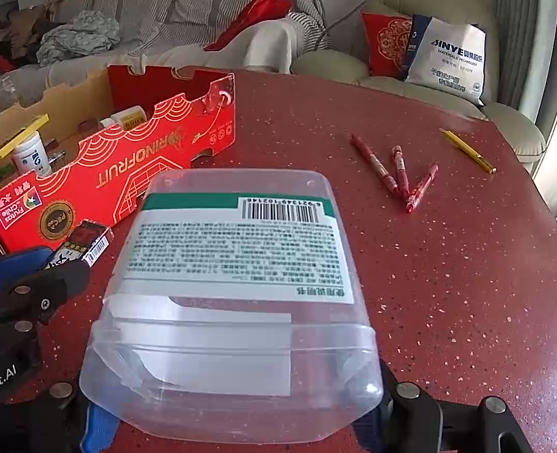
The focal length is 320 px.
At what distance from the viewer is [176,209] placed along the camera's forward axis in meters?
0.087

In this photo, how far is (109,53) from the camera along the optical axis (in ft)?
4.869

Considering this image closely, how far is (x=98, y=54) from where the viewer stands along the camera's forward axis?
58.27 inches

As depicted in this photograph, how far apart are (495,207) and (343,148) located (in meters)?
0.214

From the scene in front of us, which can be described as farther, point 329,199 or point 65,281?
point 65,281

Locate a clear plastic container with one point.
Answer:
[238, 293]

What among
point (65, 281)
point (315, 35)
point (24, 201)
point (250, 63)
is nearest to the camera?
point (65, 281)

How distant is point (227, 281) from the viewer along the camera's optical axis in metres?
0.072

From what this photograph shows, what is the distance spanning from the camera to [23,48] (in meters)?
1.586

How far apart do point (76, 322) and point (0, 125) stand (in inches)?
12.42

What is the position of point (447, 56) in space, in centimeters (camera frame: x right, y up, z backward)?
(64.4, 62.2, -93.9)

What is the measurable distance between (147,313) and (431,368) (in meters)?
0.192

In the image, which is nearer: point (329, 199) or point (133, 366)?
point (133, 366)

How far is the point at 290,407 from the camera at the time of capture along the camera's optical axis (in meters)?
0.061

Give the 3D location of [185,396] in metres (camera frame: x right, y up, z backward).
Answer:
(-0.019, -0.036, -0.059)

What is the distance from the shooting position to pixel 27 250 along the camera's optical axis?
131mm

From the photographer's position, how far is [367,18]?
1.260 metres

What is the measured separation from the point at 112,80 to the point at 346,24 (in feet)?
4.886
